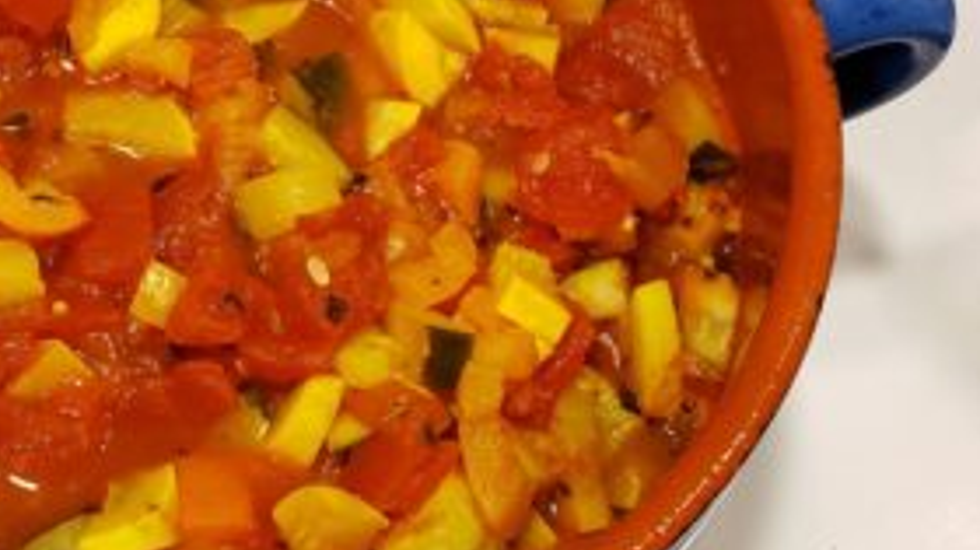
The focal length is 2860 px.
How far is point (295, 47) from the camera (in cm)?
56.0
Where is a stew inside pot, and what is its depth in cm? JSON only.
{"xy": [155, 204], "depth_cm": 53.2}
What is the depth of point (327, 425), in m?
0.508
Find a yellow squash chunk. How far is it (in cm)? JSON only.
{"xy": [656, 348], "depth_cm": 51.8}
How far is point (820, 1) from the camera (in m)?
0.516
